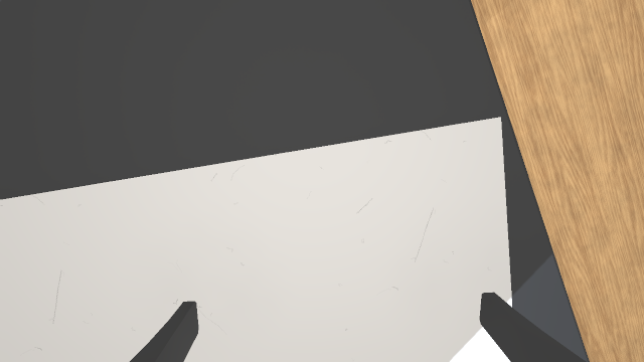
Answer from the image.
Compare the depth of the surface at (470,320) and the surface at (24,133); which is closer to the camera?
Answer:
The surface at (24,133)
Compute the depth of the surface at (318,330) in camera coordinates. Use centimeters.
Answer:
~14.7cm
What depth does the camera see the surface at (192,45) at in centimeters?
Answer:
~12.3cm
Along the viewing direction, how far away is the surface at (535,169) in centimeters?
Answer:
~88.2cm
